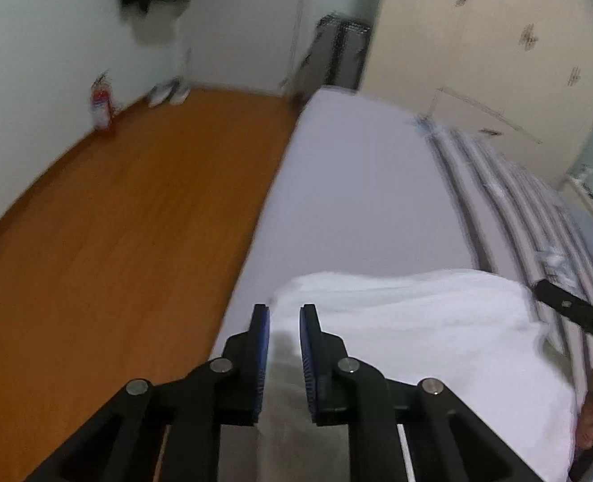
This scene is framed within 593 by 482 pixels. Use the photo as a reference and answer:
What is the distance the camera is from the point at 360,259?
0.299 metres

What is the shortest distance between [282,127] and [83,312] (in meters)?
1.485

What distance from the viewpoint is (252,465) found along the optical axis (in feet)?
0.483

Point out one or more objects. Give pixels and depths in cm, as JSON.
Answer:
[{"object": "white garment", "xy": [417, 335], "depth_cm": 16.9}, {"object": "bed", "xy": [357, 179], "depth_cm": 40.2}, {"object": "red fire extinguisher", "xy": [100, 103], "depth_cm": 114.6}, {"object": "wooden floor", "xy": [112, 236], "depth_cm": 91.2}]

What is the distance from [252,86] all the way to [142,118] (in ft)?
2.860

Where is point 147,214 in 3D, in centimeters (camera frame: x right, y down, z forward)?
(-61.1, -11.1, 101.3)

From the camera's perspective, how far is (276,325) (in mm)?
167

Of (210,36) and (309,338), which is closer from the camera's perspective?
(309,338)

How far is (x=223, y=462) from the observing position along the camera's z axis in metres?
0.146

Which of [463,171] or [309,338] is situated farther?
[463,171]

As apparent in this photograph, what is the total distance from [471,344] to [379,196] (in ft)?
0.851

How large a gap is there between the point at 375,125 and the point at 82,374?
105.7 cm

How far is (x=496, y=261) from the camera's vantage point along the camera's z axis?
0.343 meters

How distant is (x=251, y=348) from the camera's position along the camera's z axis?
0.293ft

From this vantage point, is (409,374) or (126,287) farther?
(126,287)

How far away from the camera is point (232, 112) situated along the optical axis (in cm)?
169.7

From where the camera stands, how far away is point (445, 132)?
2.154 feet

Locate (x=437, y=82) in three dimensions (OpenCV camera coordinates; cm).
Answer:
(69.0, -76.1, 103.9)
